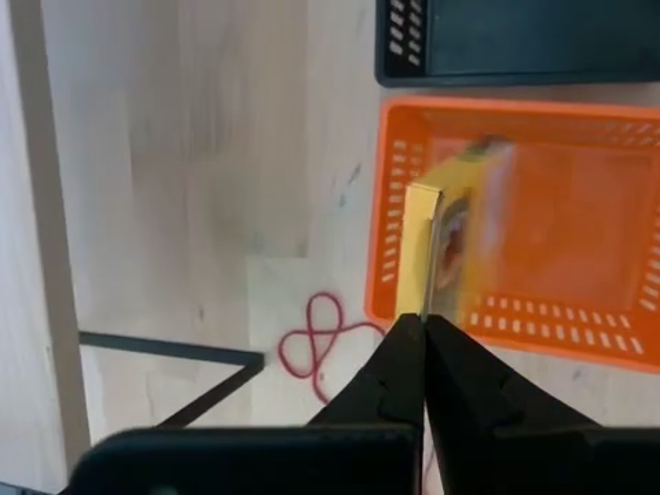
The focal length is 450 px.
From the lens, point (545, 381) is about 25 cm away.
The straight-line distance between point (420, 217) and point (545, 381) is 20 cm.
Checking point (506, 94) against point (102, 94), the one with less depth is point (506, 94).
